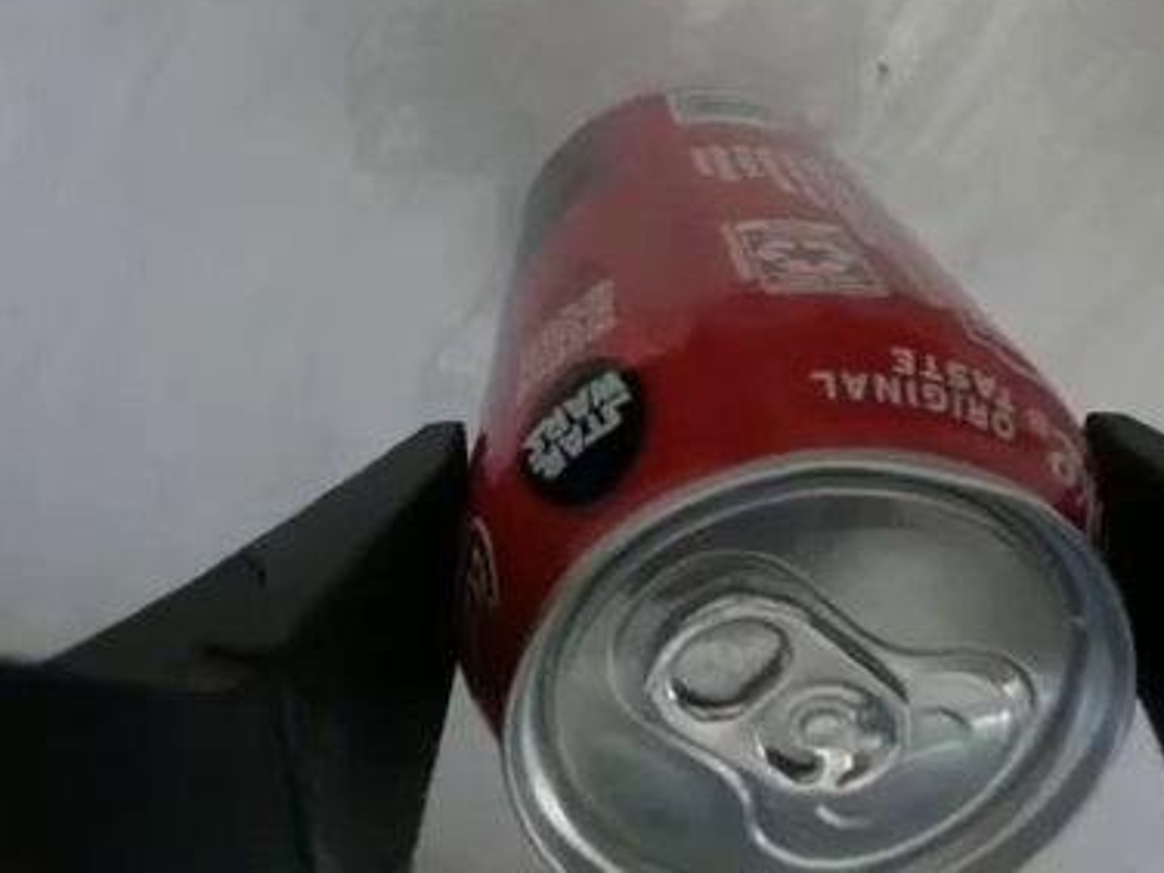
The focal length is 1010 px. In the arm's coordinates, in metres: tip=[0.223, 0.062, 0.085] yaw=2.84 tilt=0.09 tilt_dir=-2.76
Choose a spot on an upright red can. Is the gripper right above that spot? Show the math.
Upright red can: at (753, 382)
Spot straight below the gripper: (788, 489)
Error right in the image ≈ -0.007 m
Error up in the image ≈ 0.021 m
Image right, in the arm's axes = (cos(yaw), sin(yaw)) = (cos(2.84), sin(2.84)) = (-0.955, 0.297)
Image up, in the arm's axes = (-sin(yaw), cos(yaw)) = (-0.297, -0.955)
Move = error right · image right + error up · image up = -0.007 · (-0.955, 0.297) + 0.021 · (-0.297, -0.955) = (0.000, -0.022) m
Target = tip + move = (0.223, 0.062) + (0.000, -0.022) = (0.223, 0.040) m
Length of the move = √(0.000² + (-0.022)²) = 0.022 m
Lined up (within 0.02 m)? 0.022 ≥ 0.02, so no
